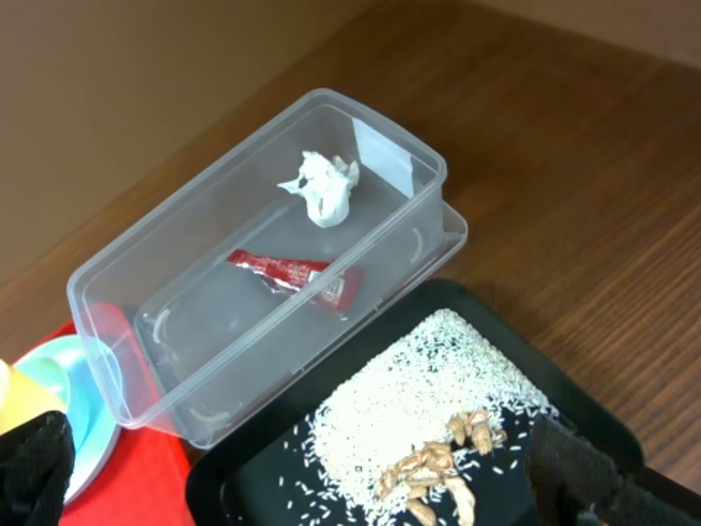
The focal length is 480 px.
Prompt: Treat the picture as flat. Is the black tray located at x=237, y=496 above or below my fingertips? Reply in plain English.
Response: The black tray located at x=237, y=496 appears below the fingertips in the picture.

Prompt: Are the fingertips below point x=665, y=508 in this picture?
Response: No.

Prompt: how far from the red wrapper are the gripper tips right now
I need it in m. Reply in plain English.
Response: Something like 0.363m.

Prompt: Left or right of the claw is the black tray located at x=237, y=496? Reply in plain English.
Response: Left, I think.

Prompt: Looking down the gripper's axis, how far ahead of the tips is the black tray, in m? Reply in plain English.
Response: Still 0.194m.

